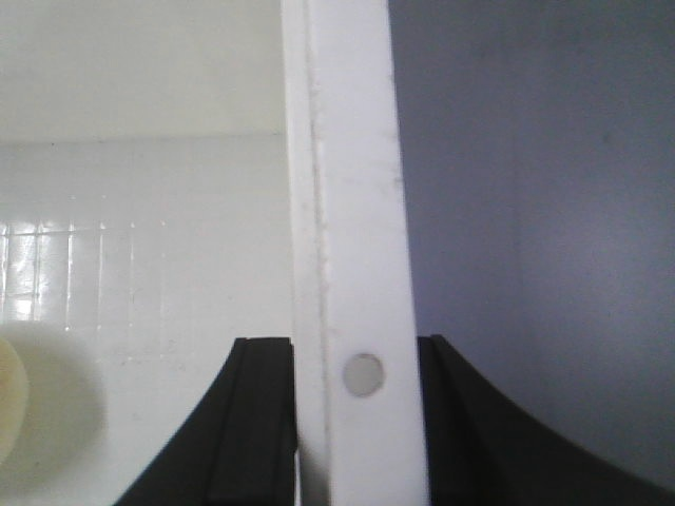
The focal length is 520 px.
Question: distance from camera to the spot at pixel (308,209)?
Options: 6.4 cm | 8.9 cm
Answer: 8.9 cm

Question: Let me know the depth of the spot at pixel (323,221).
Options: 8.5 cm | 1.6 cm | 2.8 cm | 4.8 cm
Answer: 8.5 cm

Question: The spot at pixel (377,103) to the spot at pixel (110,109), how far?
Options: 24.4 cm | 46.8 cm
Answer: 24.4 cm

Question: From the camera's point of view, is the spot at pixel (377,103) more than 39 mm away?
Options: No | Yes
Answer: Yes

